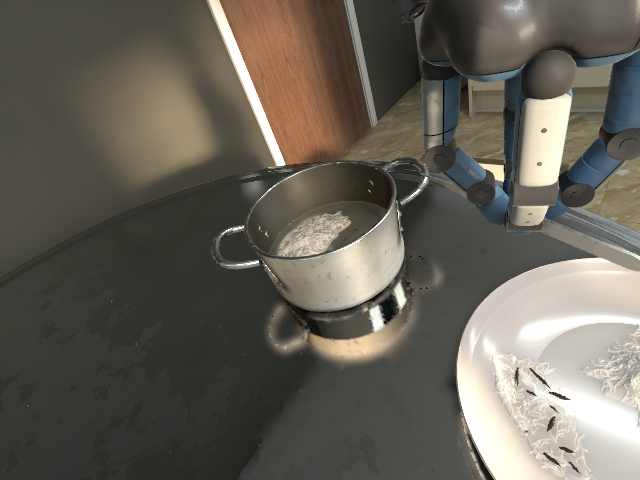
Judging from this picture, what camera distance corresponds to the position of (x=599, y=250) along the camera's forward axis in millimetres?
190

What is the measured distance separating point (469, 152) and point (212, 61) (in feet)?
4.186

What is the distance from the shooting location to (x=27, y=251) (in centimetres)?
109.9

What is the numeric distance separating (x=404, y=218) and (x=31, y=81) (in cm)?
115.2

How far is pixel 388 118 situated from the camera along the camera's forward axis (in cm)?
240.7

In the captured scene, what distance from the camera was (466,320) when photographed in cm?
33.0

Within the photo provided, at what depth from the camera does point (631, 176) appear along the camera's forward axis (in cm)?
141.2

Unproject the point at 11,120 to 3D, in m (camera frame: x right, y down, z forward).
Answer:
(-0.851, -0.330, 1.007)

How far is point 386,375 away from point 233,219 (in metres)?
0.359

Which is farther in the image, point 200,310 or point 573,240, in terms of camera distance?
point 200,310

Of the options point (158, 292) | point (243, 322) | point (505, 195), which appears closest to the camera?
point (505, 195)

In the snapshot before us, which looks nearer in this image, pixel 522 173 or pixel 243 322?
pixel 522 173

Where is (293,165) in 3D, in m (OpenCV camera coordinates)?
(-0.047, -0.132, 0.646)

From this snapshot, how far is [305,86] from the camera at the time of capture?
6.053 ft

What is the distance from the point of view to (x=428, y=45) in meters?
0.170

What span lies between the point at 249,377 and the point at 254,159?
1450 millimetres

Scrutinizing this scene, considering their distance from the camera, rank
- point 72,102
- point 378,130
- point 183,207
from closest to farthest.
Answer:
point 183,207, point 72,102, point 378,130

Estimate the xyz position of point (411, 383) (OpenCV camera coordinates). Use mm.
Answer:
(76, 119, 302)

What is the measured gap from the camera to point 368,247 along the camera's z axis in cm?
33.8

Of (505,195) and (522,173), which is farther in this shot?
(505,195)

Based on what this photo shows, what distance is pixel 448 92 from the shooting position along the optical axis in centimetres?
18.7

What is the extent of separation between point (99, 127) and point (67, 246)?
0.672 meters

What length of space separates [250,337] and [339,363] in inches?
4.21
